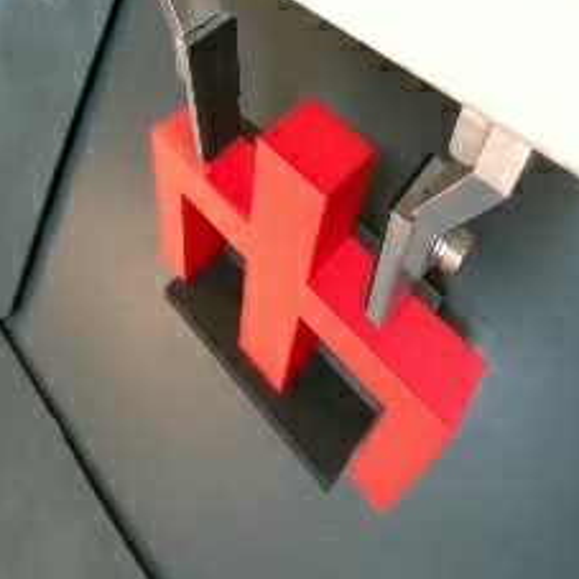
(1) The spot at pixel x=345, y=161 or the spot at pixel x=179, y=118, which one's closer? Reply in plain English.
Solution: The spot at pixel x=345, y=161, I think.
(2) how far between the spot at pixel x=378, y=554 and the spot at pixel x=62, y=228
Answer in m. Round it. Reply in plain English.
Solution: My estimate is 0.29 m.
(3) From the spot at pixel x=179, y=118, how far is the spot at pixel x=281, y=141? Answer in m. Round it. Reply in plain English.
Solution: About 0.07 m.
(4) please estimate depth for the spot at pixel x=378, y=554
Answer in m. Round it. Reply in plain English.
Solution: 0.21 m or so.
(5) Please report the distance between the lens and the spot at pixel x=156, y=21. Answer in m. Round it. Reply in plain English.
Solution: About 0.27 m from the camera.
